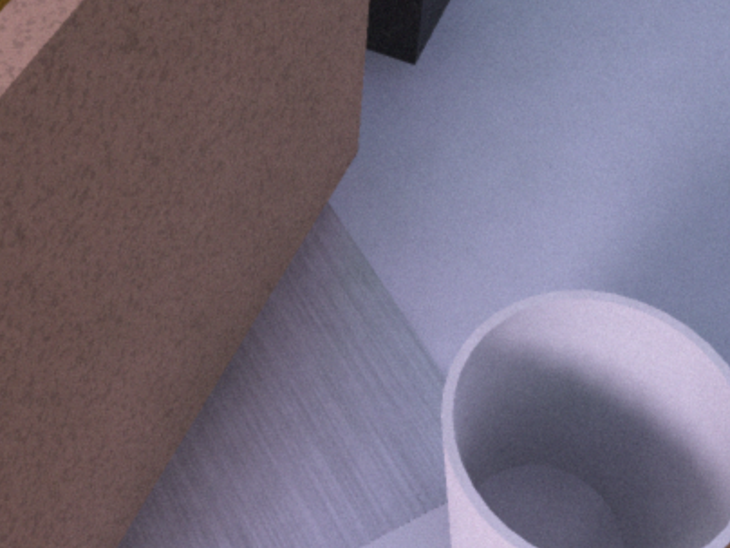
From the viewpoint of this photo, the cup located at (589, 458) is 40.1 centimetres away.
Point (447, 319) appears at a camera distance of 44.6 centimetres.
From where the picture was taken, point (127, 248) is about 29.8 centimetres away.
Relative to the camera, point (324, 165) sits at a depth of 44.5 centimetres.
The distance from point (324, 165) to the cup located at (589, 458) is 14.1 centimetres.
As far as I can tell, point (244, 407) is 42.2 centimetres from the camera.
Depth comparison of point (313, 257) and point (660, 404): the farther is point (313, 257).
